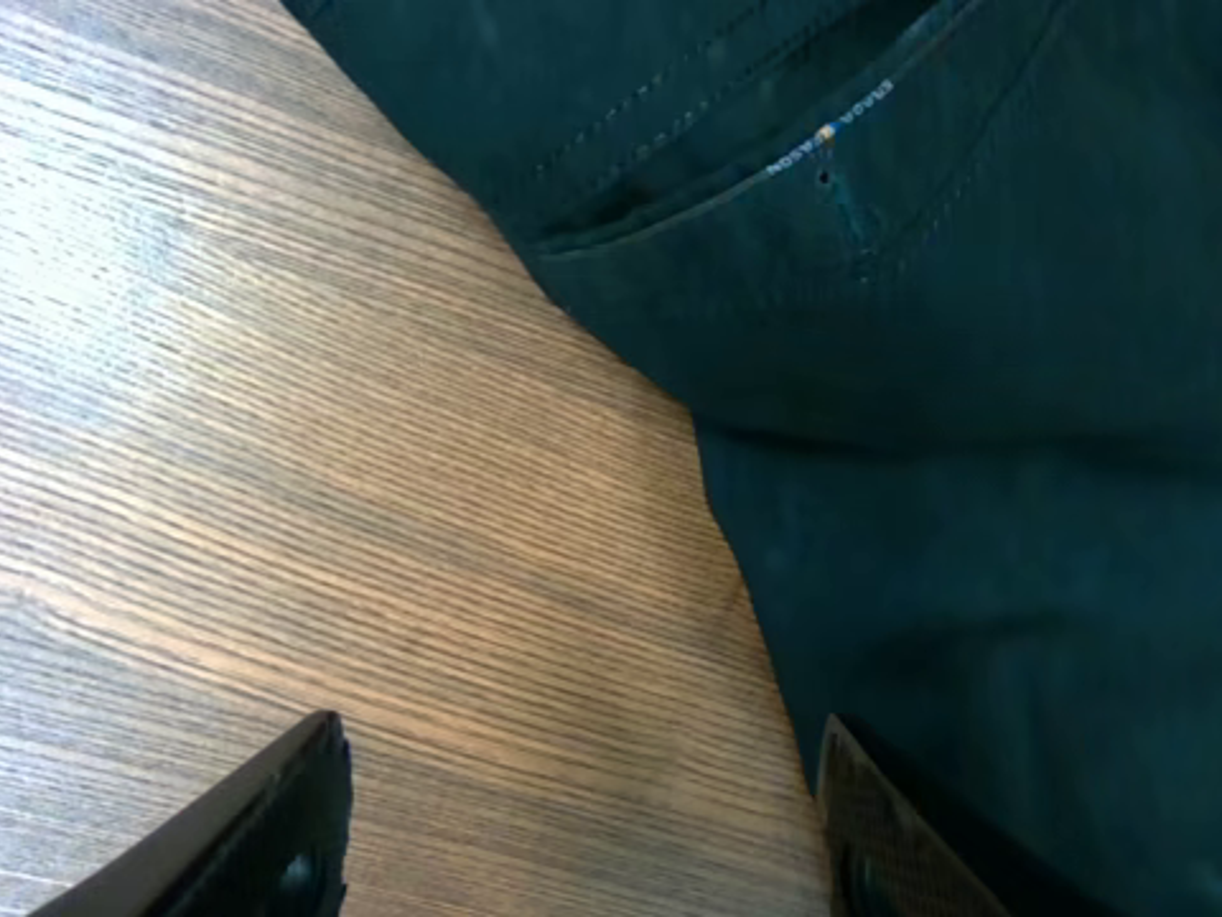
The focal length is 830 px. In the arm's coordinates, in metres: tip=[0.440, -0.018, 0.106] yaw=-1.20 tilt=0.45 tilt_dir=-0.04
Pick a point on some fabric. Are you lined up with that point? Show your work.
Fabric: at (983, 238)
Where the gripper would land: (500, 572)
Offset right in the picture ~ 0.081 m
Offset up in the picture ~ 0.073 m
Picture right, in the arm's axes = (cos(yaw), sin(yaw)) = (cos(-1.20), sin(-1.20)) = (0.362, -0.932)
Picture up, in the arm's axes = (-sin(yaw), cos(yaw)) = (0.932, 0.362)
Move = offset right * picture right + offset up * picture up = 0.081 * (0.362, -0.932) + 0.073 * (0.932, 0.362) = (0.097, -0.049) m
Goal = tip + move = (0.440, -0.018) + (0.097, -0.049) = (0.537, -0.067) m
Distance to move = sqrt(0.097**2 + (-0.049)**2) = 0.109 m
Lined up (within 0.02 m)? 0.109 >= 0.02, so no
